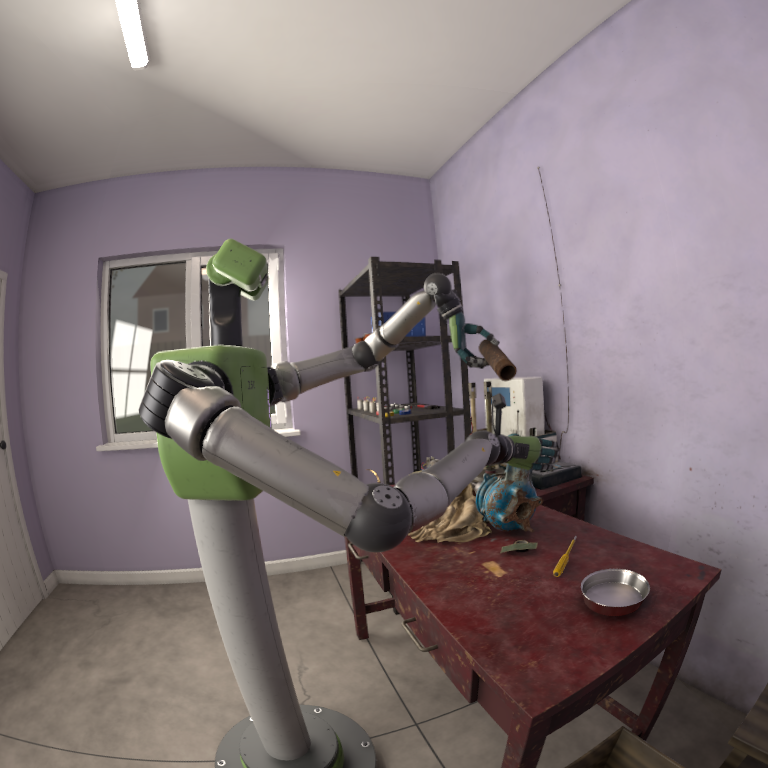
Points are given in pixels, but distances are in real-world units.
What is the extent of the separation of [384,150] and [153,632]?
3141mm

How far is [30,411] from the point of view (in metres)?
1.698

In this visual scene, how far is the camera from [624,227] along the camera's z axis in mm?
1168

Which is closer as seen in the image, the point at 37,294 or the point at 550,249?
the point at 550,249

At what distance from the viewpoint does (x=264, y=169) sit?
2196mm

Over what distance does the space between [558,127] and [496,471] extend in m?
1.570

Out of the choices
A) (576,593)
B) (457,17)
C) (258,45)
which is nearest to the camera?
(576,593)

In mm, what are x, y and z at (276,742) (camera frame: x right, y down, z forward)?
(-304, 1015, 715)

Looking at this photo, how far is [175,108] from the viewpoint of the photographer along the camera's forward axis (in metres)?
1.400

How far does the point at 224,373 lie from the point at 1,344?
2.169 m

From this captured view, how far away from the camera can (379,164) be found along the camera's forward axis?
2.341 meters

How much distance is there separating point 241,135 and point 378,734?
2919 mm

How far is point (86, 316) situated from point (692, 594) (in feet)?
9.620

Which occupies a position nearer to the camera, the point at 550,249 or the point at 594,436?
the point at 594,436

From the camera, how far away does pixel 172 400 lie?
48.7 cm

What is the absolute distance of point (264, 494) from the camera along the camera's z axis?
2.226 meters

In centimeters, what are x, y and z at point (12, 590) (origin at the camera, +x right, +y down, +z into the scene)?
(-208.2, 115.7, 118.4)

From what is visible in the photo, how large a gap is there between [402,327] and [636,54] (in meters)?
1.455

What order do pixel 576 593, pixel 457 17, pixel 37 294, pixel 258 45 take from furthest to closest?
pixel 37 294 → pixel 258 45 → pixel 457 17 → pixel 576 593

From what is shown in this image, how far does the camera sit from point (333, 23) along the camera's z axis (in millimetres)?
1055

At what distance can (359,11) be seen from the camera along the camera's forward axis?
0.998m

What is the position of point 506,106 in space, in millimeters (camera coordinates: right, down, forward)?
(672, -1522, 1643)
